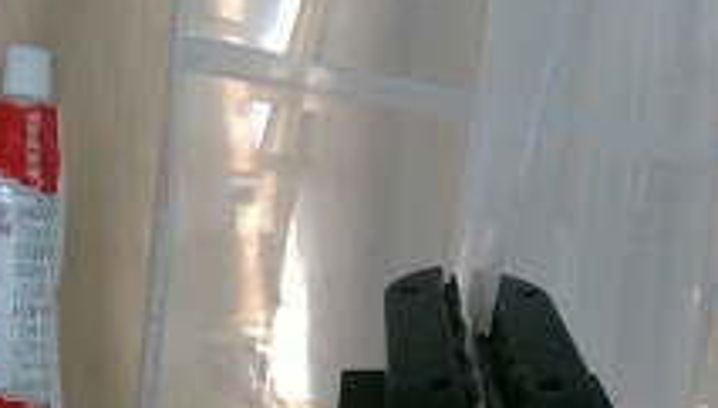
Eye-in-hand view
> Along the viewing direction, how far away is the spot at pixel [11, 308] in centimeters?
22.4
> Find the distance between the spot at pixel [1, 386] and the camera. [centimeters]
22.6
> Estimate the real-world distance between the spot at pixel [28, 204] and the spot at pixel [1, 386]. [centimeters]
5.7
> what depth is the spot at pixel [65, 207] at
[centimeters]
25.2
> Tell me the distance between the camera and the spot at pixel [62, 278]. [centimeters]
25.2
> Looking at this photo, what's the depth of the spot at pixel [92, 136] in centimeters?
25.7
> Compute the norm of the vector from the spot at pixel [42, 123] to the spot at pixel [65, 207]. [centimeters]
3.3
